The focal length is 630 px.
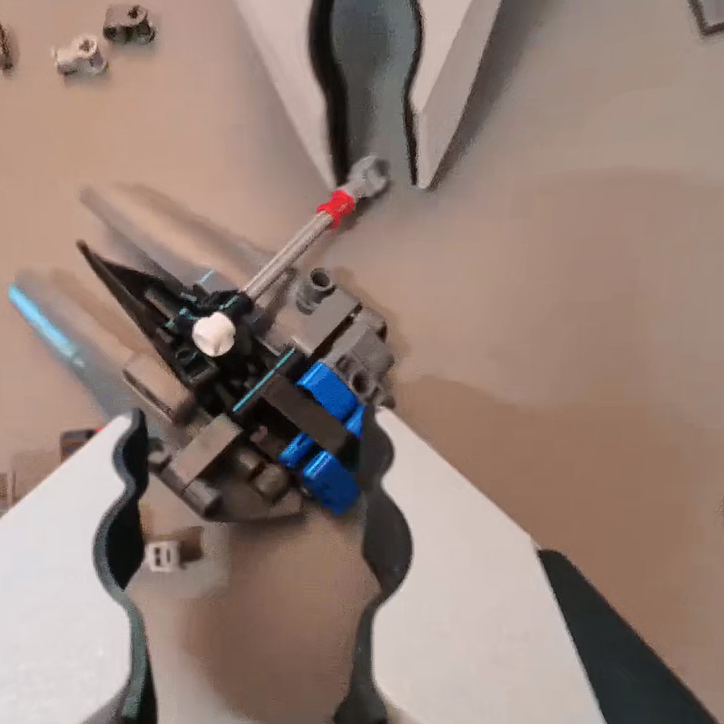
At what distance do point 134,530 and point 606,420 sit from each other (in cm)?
12.9

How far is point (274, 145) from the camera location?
0.205 meters

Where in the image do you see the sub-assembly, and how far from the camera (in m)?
(260, 379), 0.157 m

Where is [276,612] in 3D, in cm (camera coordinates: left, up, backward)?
(2.4, -6.8, -15.8)

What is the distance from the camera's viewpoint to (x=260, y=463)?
0.151 meters

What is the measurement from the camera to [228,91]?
21.1 cm

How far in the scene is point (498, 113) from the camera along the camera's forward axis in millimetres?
207

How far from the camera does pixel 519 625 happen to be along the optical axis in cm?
7.9

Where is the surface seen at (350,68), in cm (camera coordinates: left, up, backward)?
(0.7, 8.5, -21.3)

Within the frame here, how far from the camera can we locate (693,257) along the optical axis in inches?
7.60

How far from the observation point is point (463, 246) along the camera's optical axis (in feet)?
0.636

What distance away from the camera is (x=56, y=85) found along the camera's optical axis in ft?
0.694
